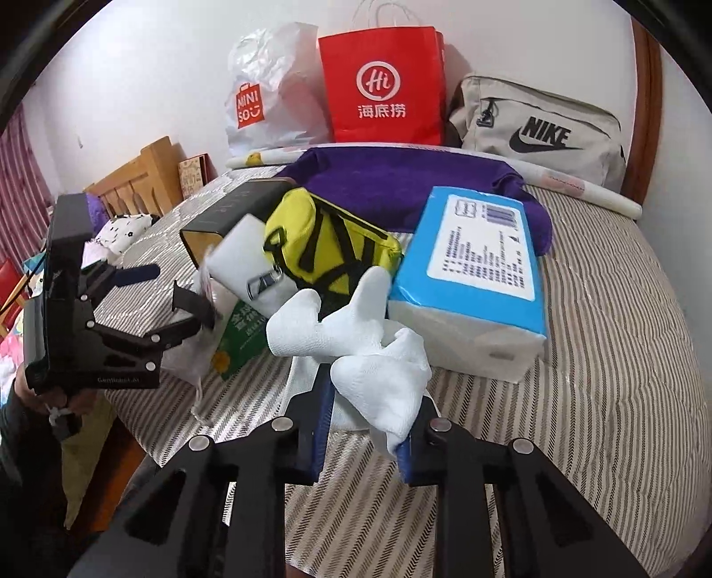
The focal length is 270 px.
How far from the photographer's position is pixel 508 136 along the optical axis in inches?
14.15

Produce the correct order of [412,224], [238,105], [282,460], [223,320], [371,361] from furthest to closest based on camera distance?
[238,105] → [412,224] → [223,320] → [371,361] → [282,460]

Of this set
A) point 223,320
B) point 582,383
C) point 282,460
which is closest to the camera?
point 282,460

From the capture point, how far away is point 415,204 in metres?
0.260

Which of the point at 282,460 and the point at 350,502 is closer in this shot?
the point at 282,460

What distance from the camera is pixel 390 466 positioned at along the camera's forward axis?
0.136 m

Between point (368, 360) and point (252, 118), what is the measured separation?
1.961 ft

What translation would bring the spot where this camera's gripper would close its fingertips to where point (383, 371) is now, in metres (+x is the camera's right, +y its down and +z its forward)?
(0.006, -0.013, -0.038)

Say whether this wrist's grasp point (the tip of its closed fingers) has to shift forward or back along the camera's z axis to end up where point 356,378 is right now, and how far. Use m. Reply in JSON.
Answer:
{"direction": "back", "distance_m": 0.038}

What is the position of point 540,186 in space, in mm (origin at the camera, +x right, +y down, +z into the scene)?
(303, -197, 360)

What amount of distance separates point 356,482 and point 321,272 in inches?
5.05

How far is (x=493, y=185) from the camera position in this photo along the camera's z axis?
1.074 feet

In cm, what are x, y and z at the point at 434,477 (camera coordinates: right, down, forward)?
(2.0, 4.7, 6.1)

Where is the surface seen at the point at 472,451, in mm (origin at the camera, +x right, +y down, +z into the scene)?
(31, 42, 64)

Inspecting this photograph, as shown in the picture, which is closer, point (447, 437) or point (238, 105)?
point (447, 437)

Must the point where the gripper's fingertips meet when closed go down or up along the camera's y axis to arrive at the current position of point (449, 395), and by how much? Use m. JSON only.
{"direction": "down", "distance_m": 0.022}

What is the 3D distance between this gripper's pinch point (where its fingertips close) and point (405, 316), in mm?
41

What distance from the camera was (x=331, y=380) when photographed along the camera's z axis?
0.100 meters

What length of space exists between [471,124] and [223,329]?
506 mm

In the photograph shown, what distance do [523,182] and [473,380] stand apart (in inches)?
9.64

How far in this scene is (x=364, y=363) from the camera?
93 mm

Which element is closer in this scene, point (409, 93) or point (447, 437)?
point (447, 437)

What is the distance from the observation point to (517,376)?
0.492ft

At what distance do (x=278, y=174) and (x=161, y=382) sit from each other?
0.326 metres

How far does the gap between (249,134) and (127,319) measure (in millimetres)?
465

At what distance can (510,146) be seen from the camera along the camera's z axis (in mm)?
366

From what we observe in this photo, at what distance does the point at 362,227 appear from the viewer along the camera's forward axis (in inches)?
7.70
